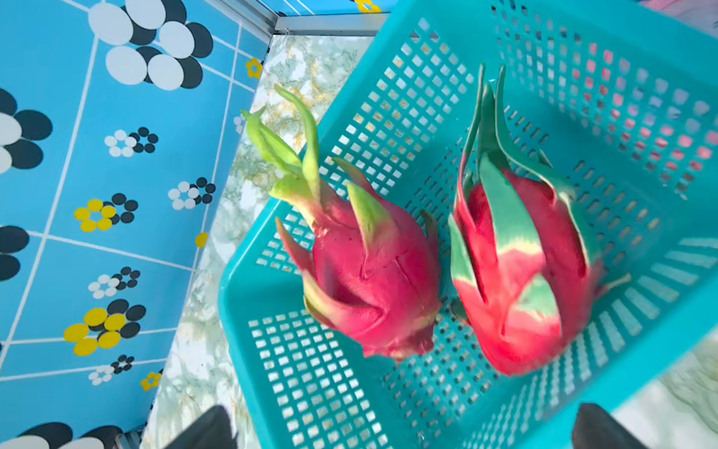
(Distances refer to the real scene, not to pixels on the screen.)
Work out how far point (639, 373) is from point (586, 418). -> 9 cm
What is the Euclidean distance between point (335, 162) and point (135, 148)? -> 40 cm
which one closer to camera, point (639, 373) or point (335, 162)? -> Point (639, 373)
